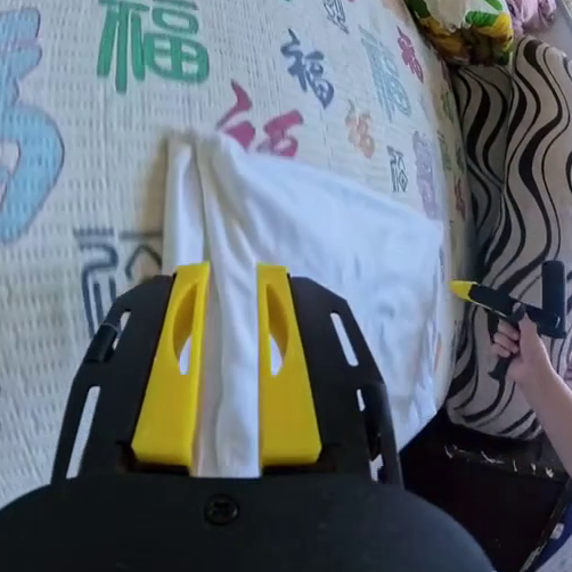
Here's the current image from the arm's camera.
the spot at (361, 32) vs the spot at (3, 170) farther: spot at (361, 32)
camera range to the spot at (466, 427) (centimetres): 70.4
camera proximity the spot at (468, 466) vs the spot at (301, 401): spot at (301, 401)
the spot at (256, 235) z distance from camera (centimetres): 22.7
camera depth of the spot at (149, 228) (centimetres): 19.2
the spot at (466, 427) to the spot at (256, 235) straight line (centimetres): 78.0
